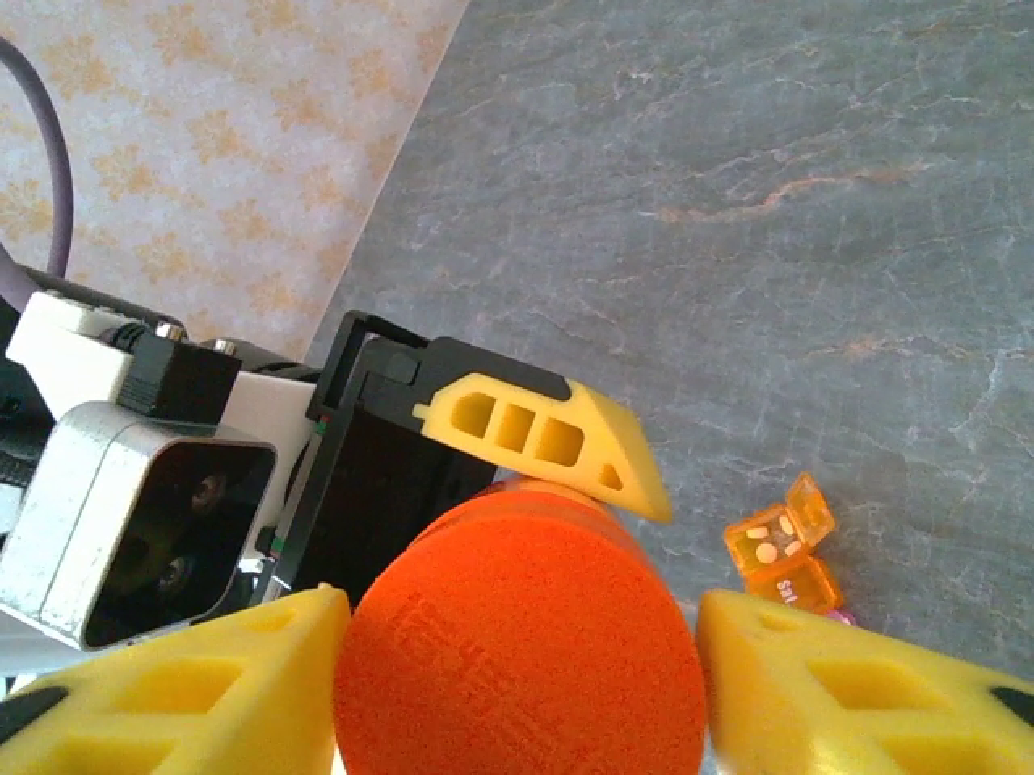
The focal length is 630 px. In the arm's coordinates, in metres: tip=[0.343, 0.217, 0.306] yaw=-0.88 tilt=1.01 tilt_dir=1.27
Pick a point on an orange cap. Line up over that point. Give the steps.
Orange cap: pixel (522, 645)
Spot straight below the gripper: (526, 619)
Gap right in the picture ≈ 0.007 m
Gap up in the picture ≈ -0.003 m
Picture right, in the arm's axes = (cos(yaw), sin(yaw)) = (cos(-0.88), sin(-0.88)) = (0.637, -0.771)
Picture up, in the arm's axes = (-sin(yaw), cos(yaw)) = (0.771, 0.637)
Move = gap right · picture right + gap up · picture up = 0.007 · (0.637, -0.771) + (-0.003) · (0.771, 0.637) = (0.002, -0.007) m
New position = tip + move = (0.343, 0.217) + (0.002, -0.007) = (0.345, 0.210) m
Distance to move = √(0.002² + (-0.007)²) = 0.007 m
Already lined up (within 0.02 m)? 0.007 < 0.02, so yes
